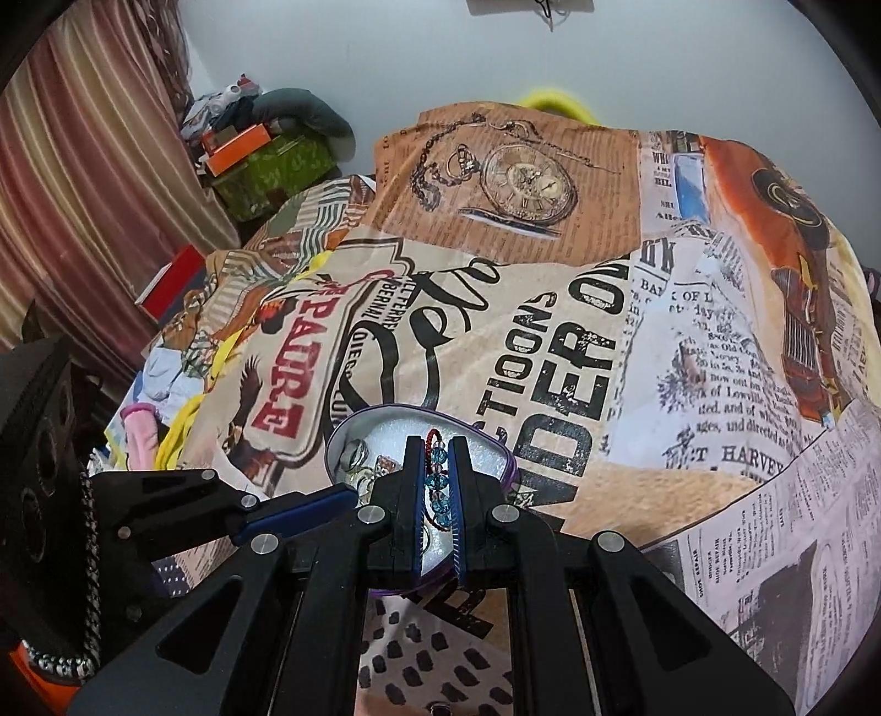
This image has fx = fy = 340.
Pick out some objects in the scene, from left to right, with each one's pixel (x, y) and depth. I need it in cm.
- white cloth: [165, 386]; 58.1 cm
- red box: [169, 283]; 85.5 cm
- orange box: [256, 136]; 99.9 cm
- silver ring: [354, 454]; 18.2 cm
- purple oval container: [384, 429]; 18.4 cm
- yellow ring: [556, 102]; 83.7 cm

